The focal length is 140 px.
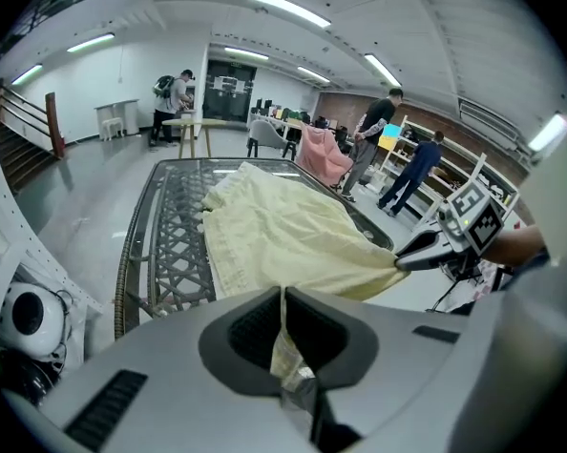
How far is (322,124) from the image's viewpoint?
3.852m

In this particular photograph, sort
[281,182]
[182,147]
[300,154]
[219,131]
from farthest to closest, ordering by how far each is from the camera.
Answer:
[219,131] → [300,154] → [182,147] → [281,182]

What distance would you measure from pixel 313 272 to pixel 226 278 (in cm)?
13.4

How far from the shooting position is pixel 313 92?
4673 millimetres

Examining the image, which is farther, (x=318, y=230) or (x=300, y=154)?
(x=300, y=154)

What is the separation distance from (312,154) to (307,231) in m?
1.674

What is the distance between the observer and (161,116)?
191.8 centimetres

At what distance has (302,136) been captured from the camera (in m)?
1.769

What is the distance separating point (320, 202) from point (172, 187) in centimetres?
41.2

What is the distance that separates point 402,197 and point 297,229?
295.9cm

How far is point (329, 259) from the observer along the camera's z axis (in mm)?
249

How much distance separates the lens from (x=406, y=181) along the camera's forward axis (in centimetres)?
204.2

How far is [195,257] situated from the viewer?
22.1cm

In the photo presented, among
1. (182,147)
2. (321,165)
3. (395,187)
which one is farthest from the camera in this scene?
(395,187)

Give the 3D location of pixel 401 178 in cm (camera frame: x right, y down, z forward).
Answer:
(207.9, -81.1, 206.4)

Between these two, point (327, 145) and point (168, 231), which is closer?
point (168, 231)

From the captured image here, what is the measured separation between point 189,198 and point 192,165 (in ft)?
0.736

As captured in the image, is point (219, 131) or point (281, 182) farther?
point (219, 131)

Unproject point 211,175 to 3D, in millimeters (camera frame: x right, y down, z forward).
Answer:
(-243, -173, 436)

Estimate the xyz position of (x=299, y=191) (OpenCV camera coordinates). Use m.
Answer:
(0.045, -0.101, 0.403)

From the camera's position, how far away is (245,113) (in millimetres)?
4772

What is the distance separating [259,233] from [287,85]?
6850 millimetres

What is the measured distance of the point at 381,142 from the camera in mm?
3270
